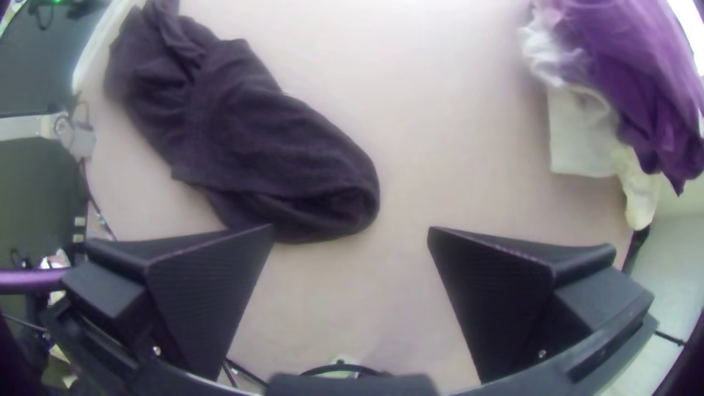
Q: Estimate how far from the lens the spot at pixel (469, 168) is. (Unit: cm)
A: 21.5 cm
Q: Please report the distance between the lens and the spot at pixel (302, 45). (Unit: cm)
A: 25.7 cm
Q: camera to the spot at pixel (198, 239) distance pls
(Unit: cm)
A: 6.2 cm
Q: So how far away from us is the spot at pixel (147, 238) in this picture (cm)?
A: 26.1 cm
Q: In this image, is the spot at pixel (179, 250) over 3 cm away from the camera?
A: yes
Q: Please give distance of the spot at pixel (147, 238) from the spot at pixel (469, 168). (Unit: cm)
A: 41.7 cm
